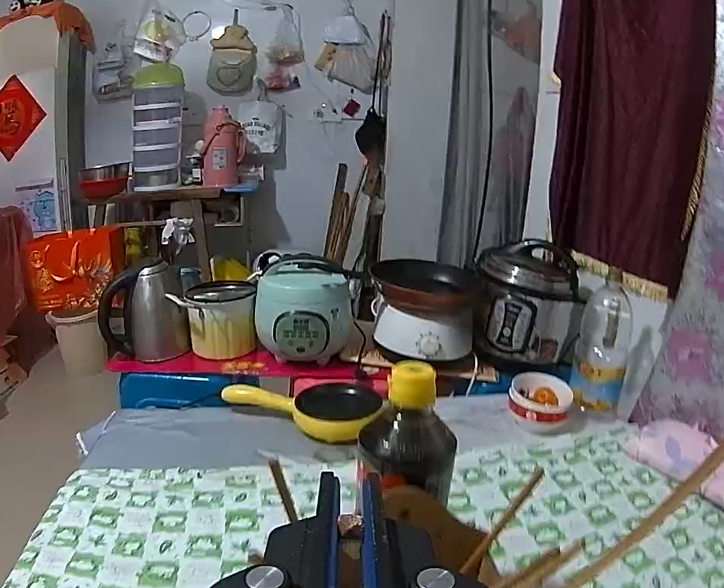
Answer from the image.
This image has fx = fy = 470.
Let me know whether pixel x=411, y=262 is farther from the camera than 0.48 m. Return JSON. Answer: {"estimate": true}
How far back from the lens is pixel x=659, y=36 in metres? Return JSON. Answer: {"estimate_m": 0.74}
What depth would a depth sensor at the camera report for pixel x=21, y=110 in metres? Return JSON. Answer: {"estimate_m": 1.77}
the depth at pixel x=70, y=211 in metres? Return JSON. Answer: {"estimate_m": 2.06}
Distance, pixel x=411, y=262 to pixel x=273, y=292 in metres? Return JSON. Answer: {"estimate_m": 0.35}
For this image, is pixel x=89, y=389 less than 1 m away from the camera? Return JSON. Answer: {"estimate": false}
